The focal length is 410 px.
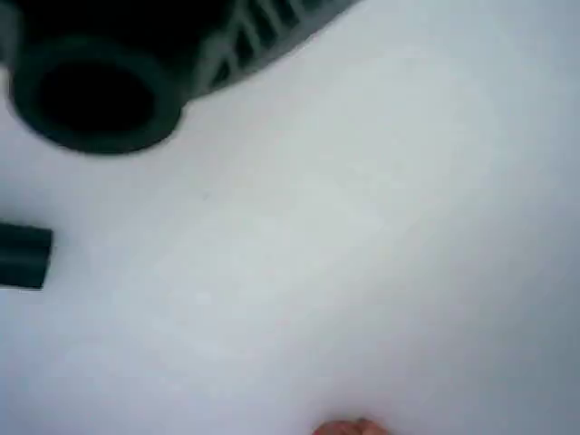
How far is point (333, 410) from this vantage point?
197 millimetres

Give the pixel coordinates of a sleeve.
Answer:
(85,101)

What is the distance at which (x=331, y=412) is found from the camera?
0.644ft
